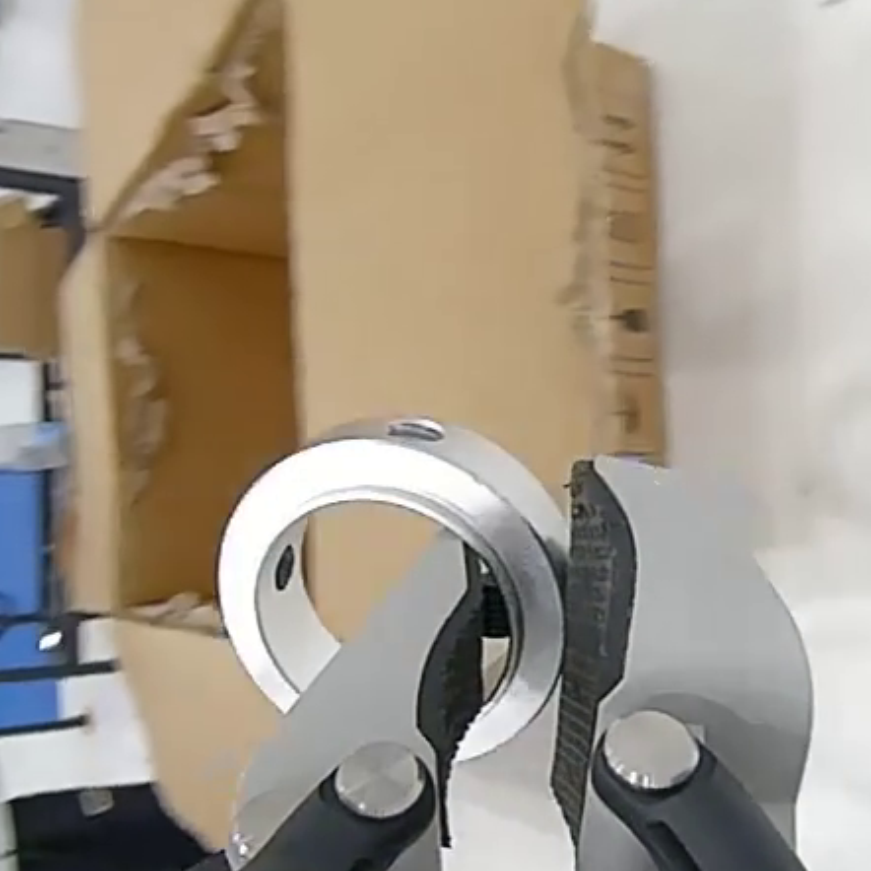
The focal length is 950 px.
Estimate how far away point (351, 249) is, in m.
0.286
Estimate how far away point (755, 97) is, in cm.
35.2
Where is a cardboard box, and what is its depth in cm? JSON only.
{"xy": [16, 255], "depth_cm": 139.0}
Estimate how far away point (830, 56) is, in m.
0.325
